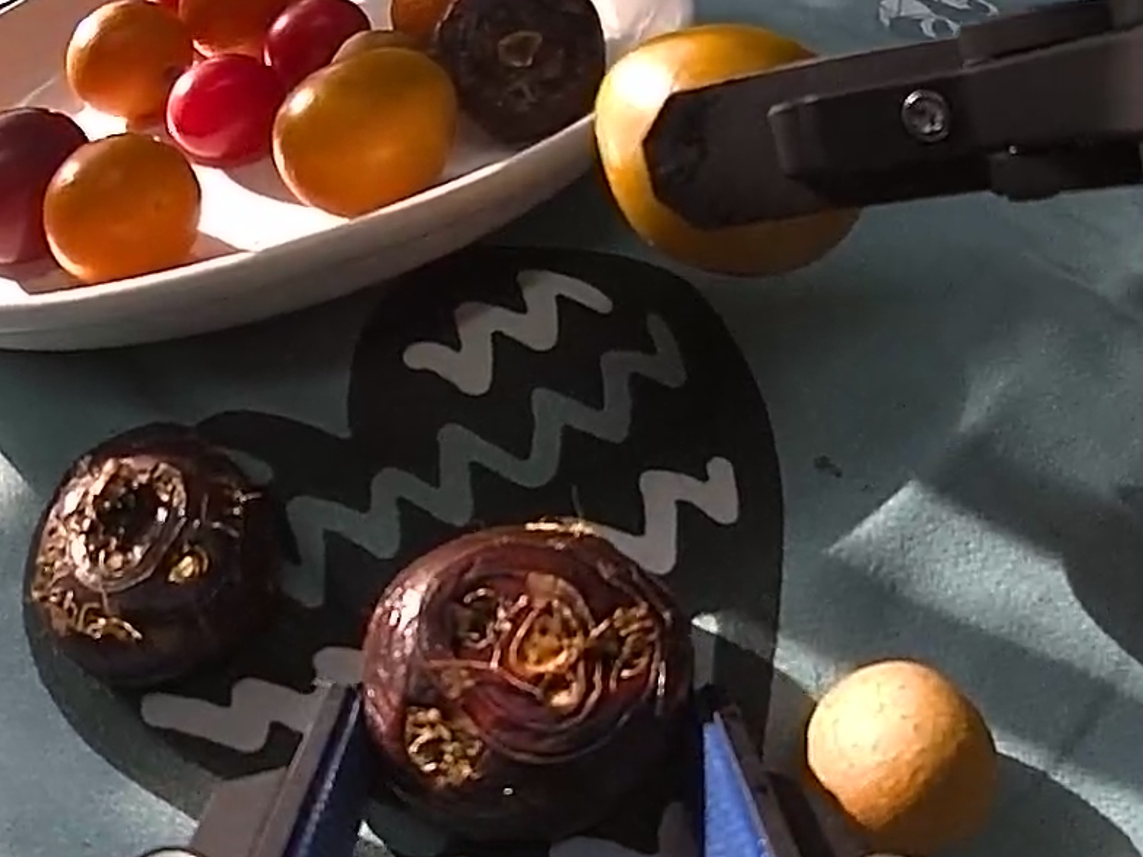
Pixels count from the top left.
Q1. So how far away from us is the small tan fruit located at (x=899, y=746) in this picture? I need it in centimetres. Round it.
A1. ~10 centimetres.

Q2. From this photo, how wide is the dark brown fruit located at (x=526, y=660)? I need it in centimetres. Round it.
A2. ~4 centimetres.

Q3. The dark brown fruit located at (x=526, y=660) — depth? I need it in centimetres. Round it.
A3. ~11 centimetres.

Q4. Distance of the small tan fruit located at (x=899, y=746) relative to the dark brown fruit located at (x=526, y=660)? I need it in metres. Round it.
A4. ~0.05 metres.

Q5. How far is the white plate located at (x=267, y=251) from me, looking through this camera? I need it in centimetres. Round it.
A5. ~14 centimetres.

